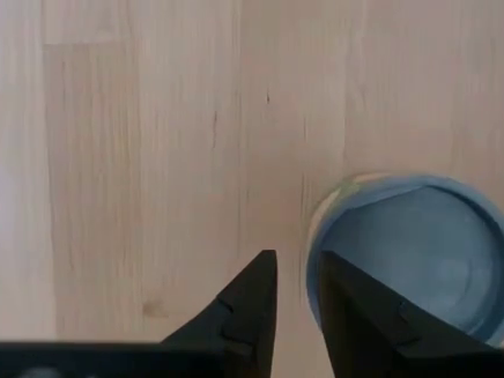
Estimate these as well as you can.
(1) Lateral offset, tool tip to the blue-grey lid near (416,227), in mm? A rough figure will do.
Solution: 38 right
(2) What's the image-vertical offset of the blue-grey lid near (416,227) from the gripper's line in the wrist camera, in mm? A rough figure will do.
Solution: 9 up
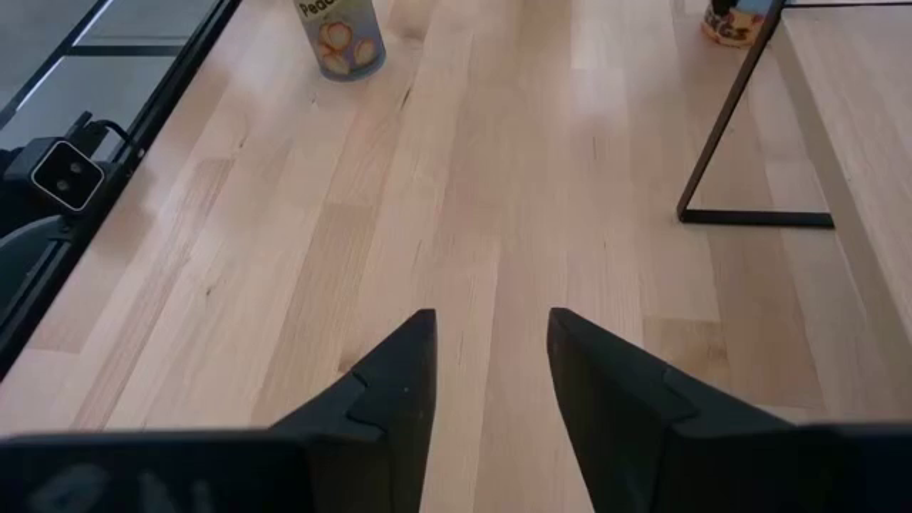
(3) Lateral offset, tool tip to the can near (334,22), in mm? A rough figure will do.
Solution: 114 left
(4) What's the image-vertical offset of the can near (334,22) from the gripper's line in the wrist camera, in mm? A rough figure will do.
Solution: 106 up
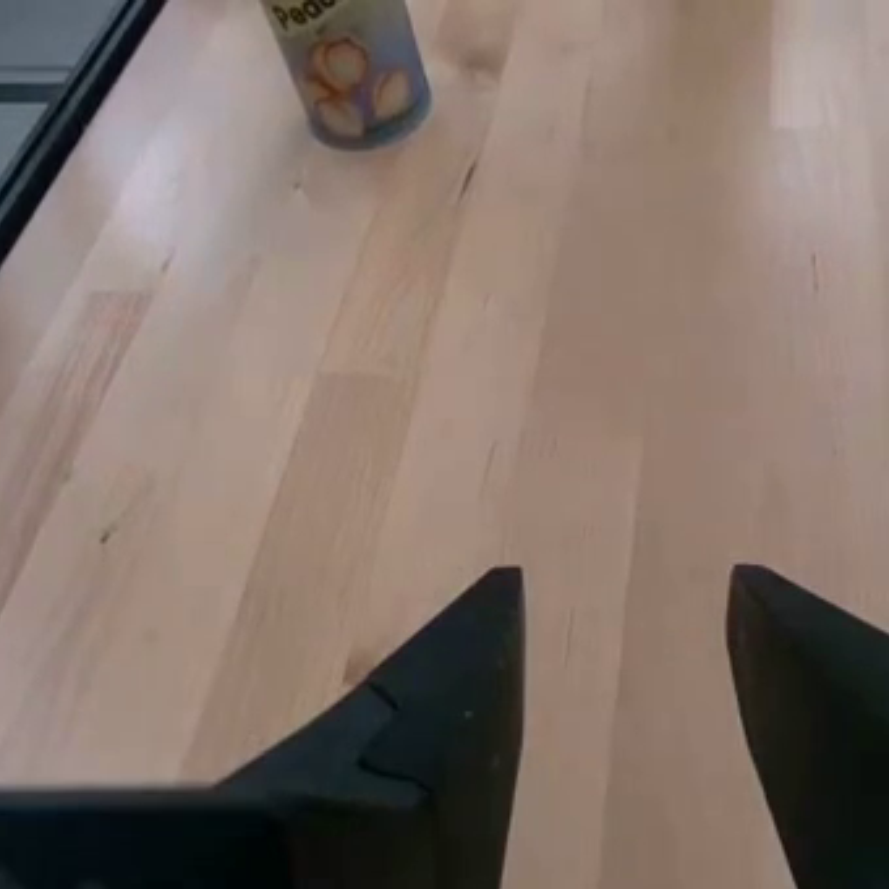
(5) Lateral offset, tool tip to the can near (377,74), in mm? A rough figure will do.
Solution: 99 left
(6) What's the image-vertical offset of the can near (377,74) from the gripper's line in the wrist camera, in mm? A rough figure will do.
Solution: 93 up
